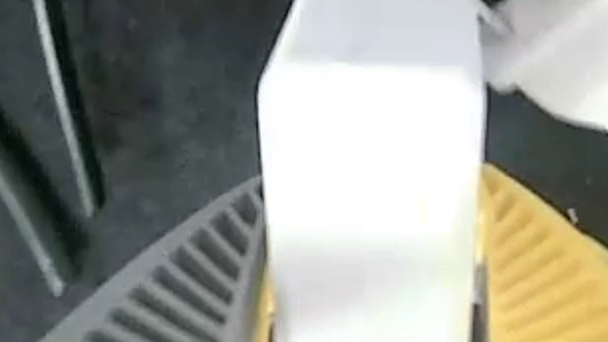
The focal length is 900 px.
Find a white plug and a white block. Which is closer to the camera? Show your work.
White plug: at (575, 40), depth: about 11.8 cm
White block: at (370, 90), depth: about 9.6 cm
Comparison: 9.6 < 11.8
Closer to the camera: white block
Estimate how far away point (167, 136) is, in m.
0.136
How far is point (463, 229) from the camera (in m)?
0.104
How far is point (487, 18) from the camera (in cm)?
12.6
